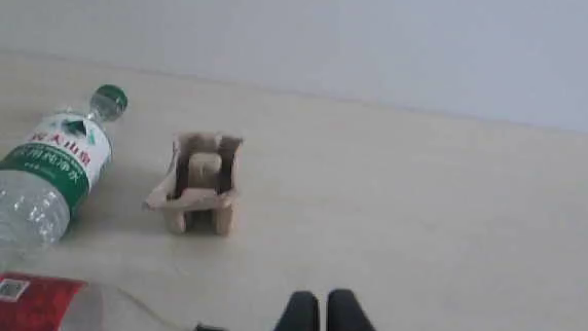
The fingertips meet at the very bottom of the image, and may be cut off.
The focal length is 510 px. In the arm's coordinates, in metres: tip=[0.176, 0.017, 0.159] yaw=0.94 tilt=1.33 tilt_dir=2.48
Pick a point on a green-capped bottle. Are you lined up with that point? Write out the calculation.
Green-capped bottle: at (58, 166)
Where the gripper would land, going straight down: below the image
Gap right in the image ≈ -0.182 m
Gap up in the image ≈ 0.244 m
Image right, in the arm's axes = (cos(yaw), sin(yaw)) = (cos(0.94), sin(0.94)) = (0.590, 0.808)
Image up, in the arm's axes = (-sin(yaw), cos(yaw)) = (-0.808, 0.590)
Move = gap right * image right + gap up * image up = -0.182 * (0.590, 0.808) + 0.244 * (-0.808, 0.590) = (-0.305, -0.003) m
New position = tip + move = (0.176, 0.017) + (-0.305, -0.003) = (-0.129, 0.014) m
Length of the move = sqrt((-0.305)^2 + (-0.003)^2) = 0.305 m
Lined up (within 0.02 m)? 0.305 >= 0.02, so no
